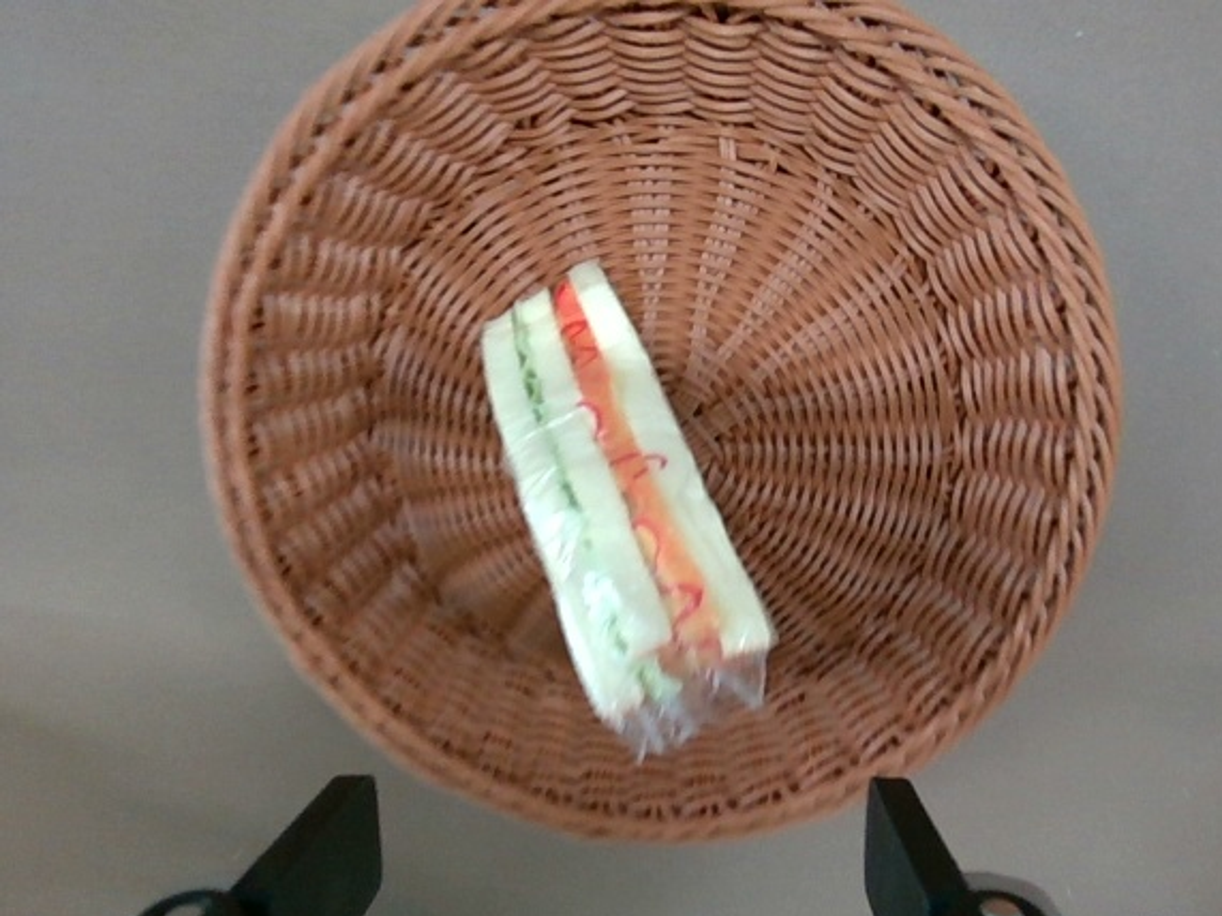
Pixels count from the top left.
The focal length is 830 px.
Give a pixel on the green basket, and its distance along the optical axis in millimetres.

Can't see any green basket.

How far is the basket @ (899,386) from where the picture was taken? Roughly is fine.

298 mm.

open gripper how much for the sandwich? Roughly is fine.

49 mm.

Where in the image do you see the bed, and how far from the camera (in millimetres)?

Not in this picture.

